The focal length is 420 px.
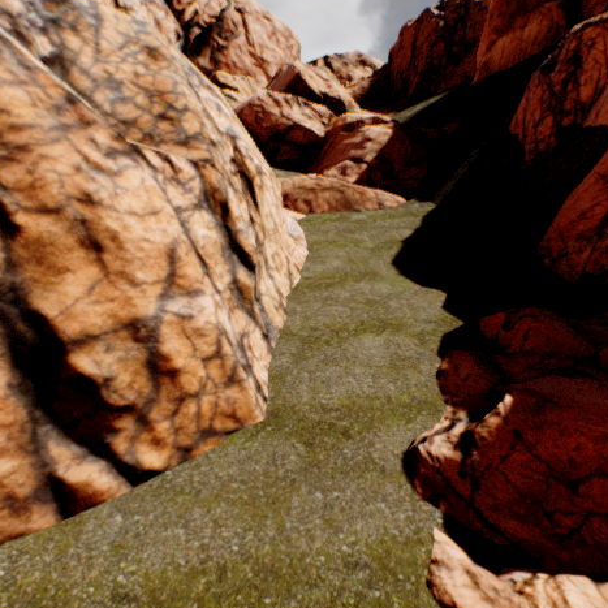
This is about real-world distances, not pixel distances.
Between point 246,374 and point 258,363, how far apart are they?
728 millimetres

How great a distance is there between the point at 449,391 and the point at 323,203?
43.7 ft

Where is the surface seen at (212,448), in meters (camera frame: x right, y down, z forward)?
(-1.59, 2.61, 7.39)

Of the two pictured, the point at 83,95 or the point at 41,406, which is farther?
the point at 83,95

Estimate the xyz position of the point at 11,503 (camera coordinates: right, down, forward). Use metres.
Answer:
(-4.05, 2.81, 5.98)

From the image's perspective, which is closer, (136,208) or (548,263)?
(136,208)

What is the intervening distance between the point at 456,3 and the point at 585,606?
182 feet

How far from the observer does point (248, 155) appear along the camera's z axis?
1164 cm

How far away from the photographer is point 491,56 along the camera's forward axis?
28782 millimetres

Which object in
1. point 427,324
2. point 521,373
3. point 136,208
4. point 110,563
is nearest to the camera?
point 110,563

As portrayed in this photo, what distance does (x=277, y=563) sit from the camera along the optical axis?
5.43 metres

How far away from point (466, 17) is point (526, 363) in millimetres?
49059

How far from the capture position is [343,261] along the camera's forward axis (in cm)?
1450

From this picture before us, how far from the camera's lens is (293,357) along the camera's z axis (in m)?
9.62

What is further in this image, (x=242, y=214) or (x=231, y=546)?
(x=242, y=214)

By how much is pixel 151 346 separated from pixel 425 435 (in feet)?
16.3

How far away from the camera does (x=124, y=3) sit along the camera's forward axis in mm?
56512

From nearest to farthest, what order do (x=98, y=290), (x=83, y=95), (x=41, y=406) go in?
(x=41, y=406)
(x=98, y=290)
(x=83, y=95)

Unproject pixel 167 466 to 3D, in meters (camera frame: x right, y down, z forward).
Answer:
(-2.27, 2.77, 7.01)

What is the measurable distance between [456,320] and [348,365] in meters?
3.47

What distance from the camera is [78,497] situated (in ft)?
20.9

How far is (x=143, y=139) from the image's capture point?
9.09m

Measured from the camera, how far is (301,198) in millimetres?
19736
